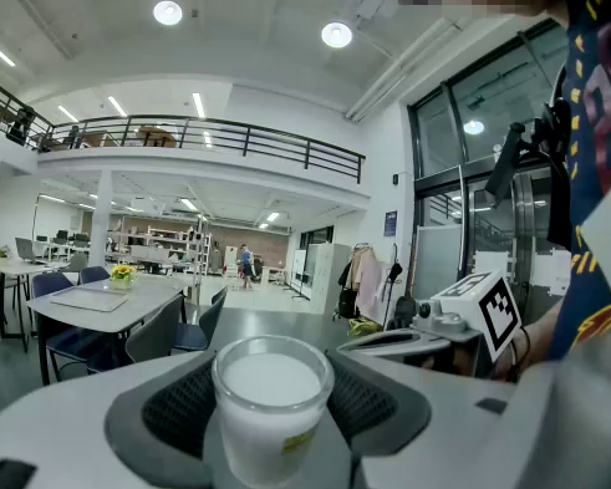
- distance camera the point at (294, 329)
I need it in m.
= 3.118
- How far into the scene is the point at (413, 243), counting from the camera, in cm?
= 322.2
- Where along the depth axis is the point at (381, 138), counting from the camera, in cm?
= 387.8
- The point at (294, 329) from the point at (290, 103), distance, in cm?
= 493.3
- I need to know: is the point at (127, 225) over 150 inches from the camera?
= yep
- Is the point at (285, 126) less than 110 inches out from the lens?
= nope
